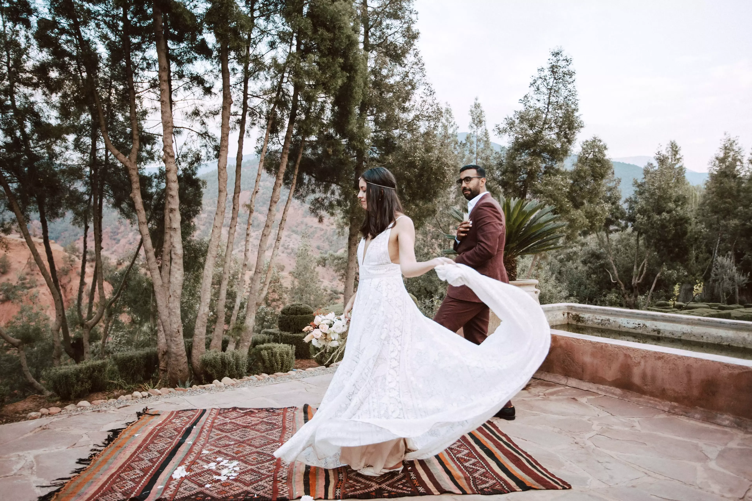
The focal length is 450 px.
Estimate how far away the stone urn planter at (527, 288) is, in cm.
459.0
